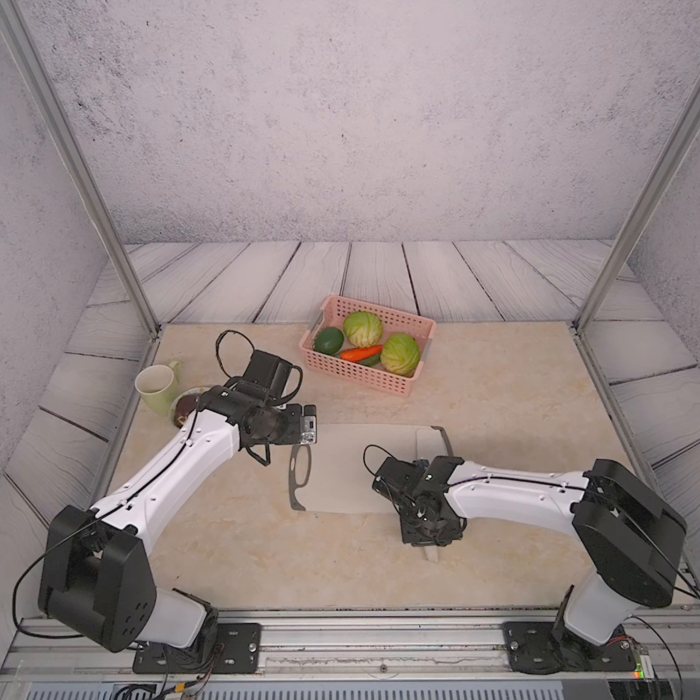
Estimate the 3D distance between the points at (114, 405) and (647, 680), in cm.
116.1
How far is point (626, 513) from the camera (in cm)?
50.7
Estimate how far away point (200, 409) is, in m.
0.580
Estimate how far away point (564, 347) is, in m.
1.192
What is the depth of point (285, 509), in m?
0.906
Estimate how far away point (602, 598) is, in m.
0.549
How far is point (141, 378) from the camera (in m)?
0.997
